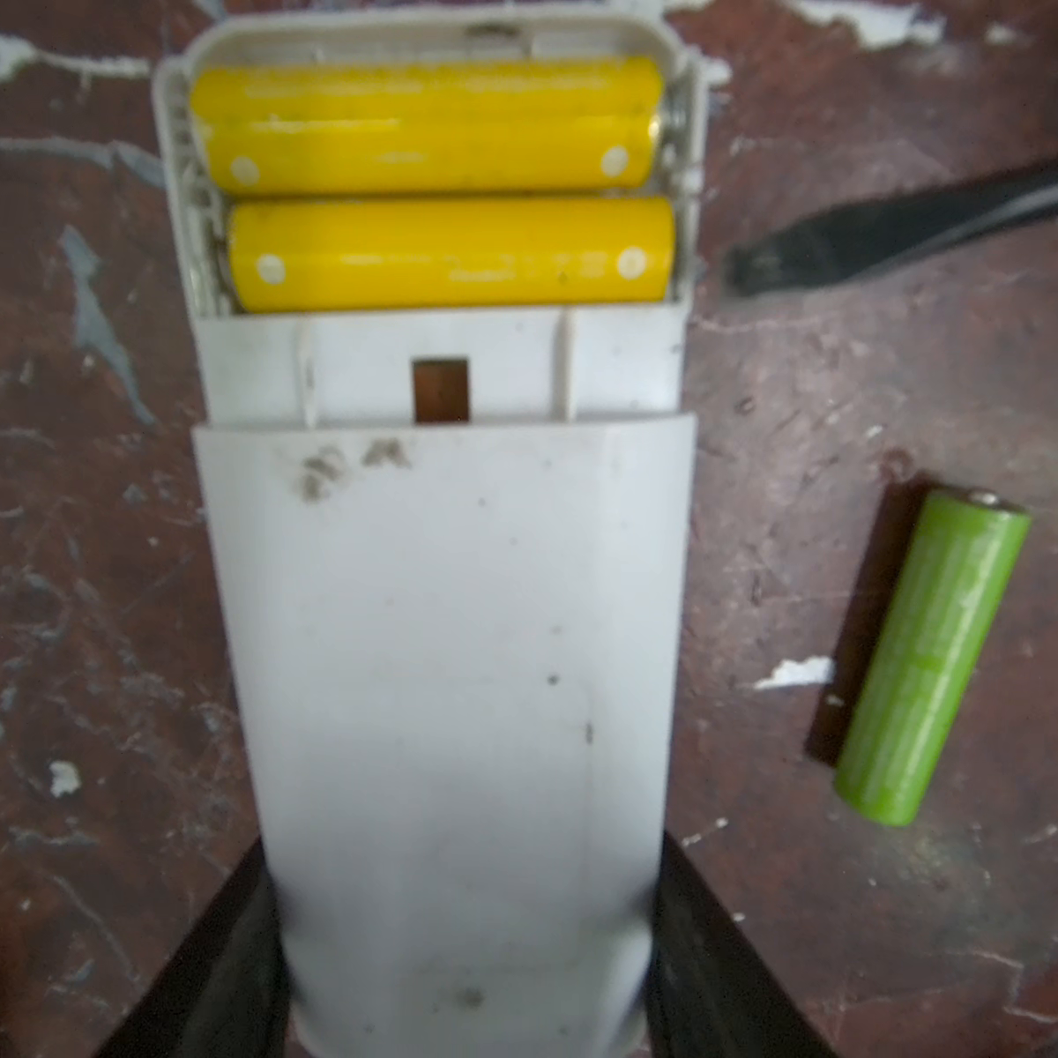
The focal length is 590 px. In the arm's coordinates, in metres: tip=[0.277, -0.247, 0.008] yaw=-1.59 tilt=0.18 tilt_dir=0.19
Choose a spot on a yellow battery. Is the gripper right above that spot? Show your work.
Yellow battery: at (370, 251)
Where the gripper would land: (471, 870)
Gap right in the picture: about -0.011 m
Gap up in the picture: about 0.084 m
Picture right, in the arm's axes = (cos(yaw), sin(yaw)) = (cos(-1.59), sin(-1.59)) = (-0.019, -1.000)
Picture up, in the arm's axes = (-sin(yaw), cos(yaw)) = (1.000, -0.019)
Move = gap right * picture right + gap up * picture up = -0.011 * (-0.019, -1.000) + 0.084 * (1.000, -0.019) = (0.084, 0.009) m
Target = tip + move = (0.277, -0.247) + (0.084, 0.009) = (0.361, -0.238) m
Length of the move = sqrt(0.084^2 + 0.009^2) = 0.084 m
Lined up (within 0.02 m)? 0.084 >= 0.02, so no
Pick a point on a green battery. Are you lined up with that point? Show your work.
Green battery: at (964, 548)
Where the gripper would land: (471, 870)
Gap right in the picture: about 0.059 m
Gap up in the picture: about 0.053 m
Picture right, in the arm's axes = (cos(yaw), sin(yaw)) = (cos(-1.59), sin(-1.59)) = (-0.019, -1.000)
Picture up, in the arm's axes = (-sin(yaw), cos(yaw)) = (1.000, -0.019)
Move = gap right * picture right + gap up * picture up = 0.059 * (-0.019, -1.000) + 0.053 * (1.000, -0.019) = (0.052, -0.060) m
Target = tip + move = (0.277, -0.247) + (0.052, -0.060) = (0.329, -0.307) m
Length of the move = sqrt(0.052^2 + (-0.060)^2) = 0.079 m
Lined up (within 0.02 m)? 0.079 >= 0.02, so no
